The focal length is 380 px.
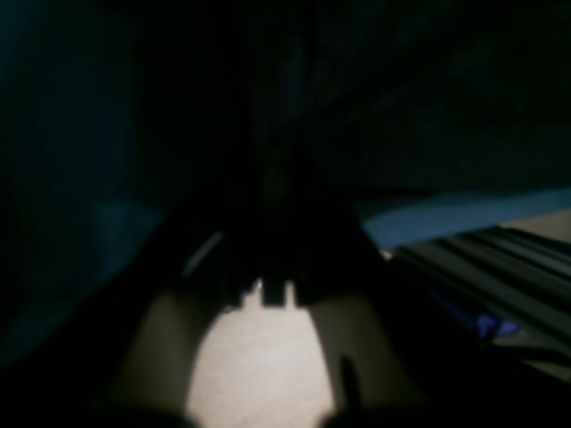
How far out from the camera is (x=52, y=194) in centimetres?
10.4

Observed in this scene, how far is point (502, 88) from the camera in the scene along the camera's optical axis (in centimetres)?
17.2

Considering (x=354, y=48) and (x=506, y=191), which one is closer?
(x=354, y=48)

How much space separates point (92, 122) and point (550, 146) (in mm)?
210

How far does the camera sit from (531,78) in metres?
0.177

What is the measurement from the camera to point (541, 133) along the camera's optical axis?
0.628 ft

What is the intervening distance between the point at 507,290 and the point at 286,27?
35.0 cm

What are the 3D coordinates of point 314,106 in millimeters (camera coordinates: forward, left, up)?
(130, -10, 37)

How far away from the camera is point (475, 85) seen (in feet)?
0.538

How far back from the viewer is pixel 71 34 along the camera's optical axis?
0.093 m

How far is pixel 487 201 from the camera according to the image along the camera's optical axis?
18.2cm

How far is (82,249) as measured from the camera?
4.45 inches

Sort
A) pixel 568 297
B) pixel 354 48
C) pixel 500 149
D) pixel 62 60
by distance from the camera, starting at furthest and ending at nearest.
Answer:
pixel 568 297
pixel 500 149
pixel 354 48
pixel 62 60

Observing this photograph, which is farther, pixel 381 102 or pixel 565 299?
pixel 565 299

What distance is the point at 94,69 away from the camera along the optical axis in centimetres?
9.9

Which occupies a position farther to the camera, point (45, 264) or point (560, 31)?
point (560, 31)

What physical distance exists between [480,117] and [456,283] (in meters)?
0.277

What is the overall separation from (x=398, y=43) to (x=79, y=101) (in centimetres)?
11.0

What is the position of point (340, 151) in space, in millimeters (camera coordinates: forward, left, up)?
(137, -20, 22)

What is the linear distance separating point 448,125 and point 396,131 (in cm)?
2.9

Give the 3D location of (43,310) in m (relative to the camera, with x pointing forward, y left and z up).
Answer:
(0.114, 0.074, -0.030)

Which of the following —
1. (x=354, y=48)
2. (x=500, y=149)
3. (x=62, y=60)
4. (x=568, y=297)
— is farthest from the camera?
(x=568, y=297)
